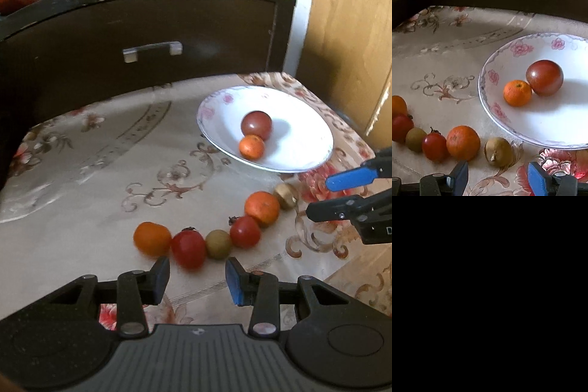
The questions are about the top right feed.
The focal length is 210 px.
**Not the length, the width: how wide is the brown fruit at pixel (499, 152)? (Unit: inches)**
about 1.1 in

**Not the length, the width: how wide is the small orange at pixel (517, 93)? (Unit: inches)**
about 1.3 in

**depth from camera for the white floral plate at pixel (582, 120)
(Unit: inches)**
about 8.6 in

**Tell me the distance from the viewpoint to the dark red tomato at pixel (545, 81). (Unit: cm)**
about 22.0 cm

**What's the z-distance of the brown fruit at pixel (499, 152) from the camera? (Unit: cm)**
about 19.6 cm

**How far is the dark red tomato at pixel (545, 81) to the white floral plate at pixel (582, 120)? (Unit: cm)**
about 6.0 cm

